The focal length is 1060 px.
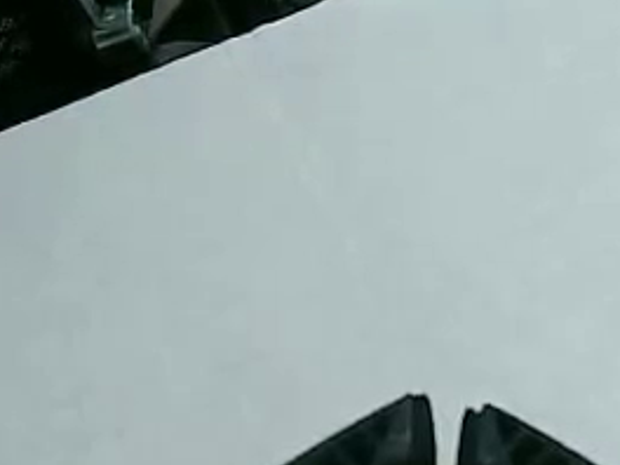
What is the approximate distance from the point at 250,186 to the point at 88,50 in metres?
0.373

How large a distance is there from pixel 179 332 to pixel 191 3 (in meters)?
0.637

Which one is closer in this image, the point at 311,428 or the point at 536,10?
the point at 311,428

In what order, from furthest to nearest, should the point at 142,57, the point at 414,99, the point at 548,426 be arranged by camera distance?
the point at 142,57, the point at 414,99, the point at 548,426

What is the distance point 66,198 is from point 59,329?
6.2 cm

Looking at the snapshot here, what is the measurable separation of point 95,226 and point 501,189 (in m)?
0.140

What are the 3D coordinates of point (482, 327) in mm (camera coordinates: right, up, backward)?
(49, -27, -301)

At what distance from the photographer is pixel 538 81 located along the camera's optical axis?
1.205ft

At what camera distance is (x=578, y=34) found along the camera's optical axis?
0.379 metres

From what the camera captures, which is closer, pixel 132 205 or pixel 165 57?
pixel 132 205

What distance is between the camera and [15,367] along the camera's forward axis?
346 mm

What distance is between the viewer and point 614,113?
34.5 centimetres

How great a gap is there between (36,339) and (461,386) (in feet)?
0.461

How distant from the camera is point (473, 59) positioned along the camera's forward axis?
0.386 meters

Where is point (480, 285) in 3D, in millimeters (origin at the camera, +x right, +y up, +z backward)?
(50, -16, -312)

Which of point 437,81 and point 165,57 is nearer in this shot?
point 437,81

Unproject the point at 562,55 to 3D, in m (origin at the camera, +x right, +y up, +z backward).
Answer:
(0.090, 0.064, -0.373)

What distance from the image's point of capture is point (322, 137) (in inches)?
14.95

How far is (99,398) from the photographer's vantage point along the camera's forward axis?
1.073 ft

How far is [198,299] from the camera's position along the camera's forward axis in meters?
0.343

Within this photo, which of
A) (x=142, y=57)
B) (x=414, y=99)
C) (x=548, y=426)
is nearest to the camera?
(x=548, y=426)

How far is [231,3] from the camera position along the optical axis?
3.828 feet

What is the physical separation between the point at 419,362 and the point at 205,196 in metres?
0.112
